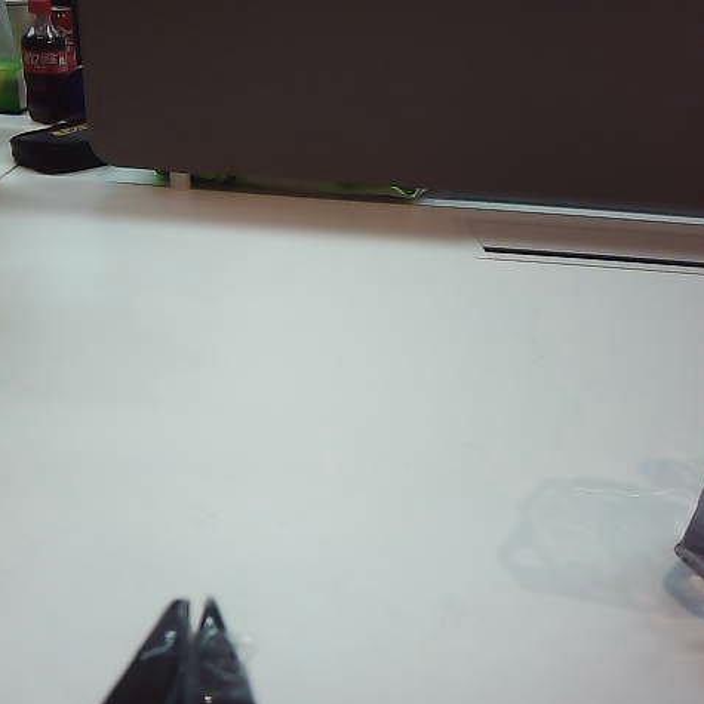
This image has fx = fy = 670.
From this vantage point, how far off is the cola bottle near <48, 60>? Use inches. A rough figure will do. 37 in.
